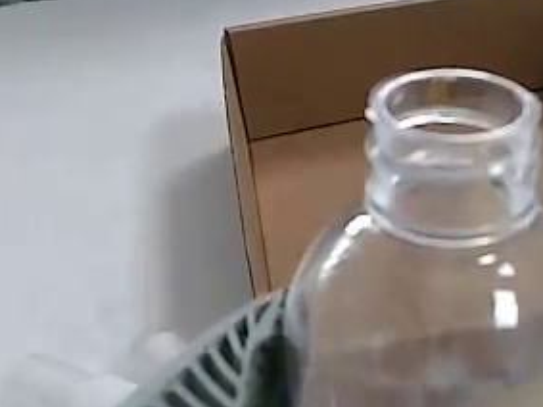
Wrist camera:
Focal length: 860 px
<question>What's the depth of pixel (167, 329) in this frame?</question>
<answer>34.8 centimetres</answer>
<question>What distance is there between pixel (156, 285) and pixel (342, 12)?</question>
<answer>14.6 centimetres</answer>
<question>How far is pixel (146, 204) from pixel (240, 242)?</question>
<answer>5.3 centimetres</answer>
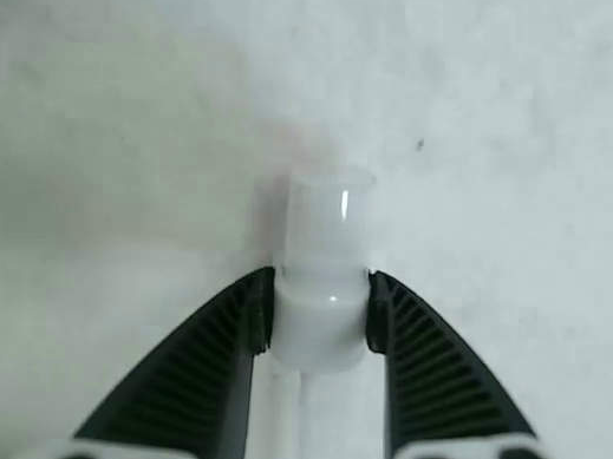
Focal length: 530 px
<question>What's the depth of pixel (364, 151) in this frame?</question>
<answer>13.7 centimetres</answer>
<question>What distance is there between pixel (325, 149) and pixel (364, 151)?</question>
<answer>1.0 centimetres</answer>
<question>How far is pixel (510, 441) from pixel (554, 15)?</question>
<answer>9.7 centimetres</answer>
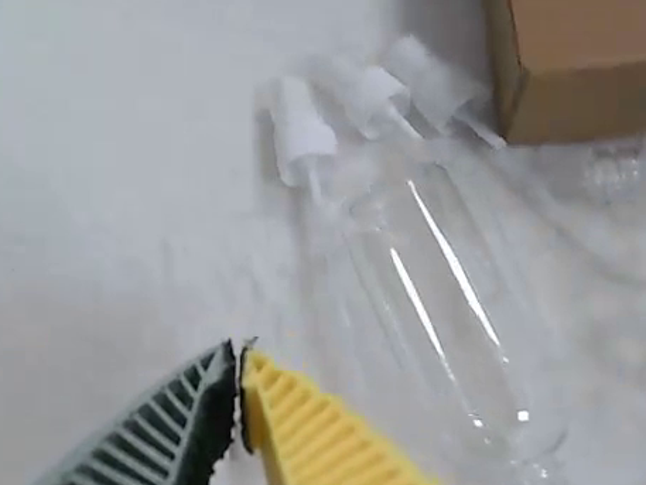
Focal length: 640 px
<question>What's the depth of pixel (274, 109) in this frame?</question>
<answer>25.7 centimetres</answer>
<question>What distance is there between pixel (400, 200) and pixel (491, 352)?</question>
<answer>6.3 centimetres</answer>
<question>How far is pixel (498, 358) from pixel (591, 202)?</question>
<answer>6.3 centimetres</answer>
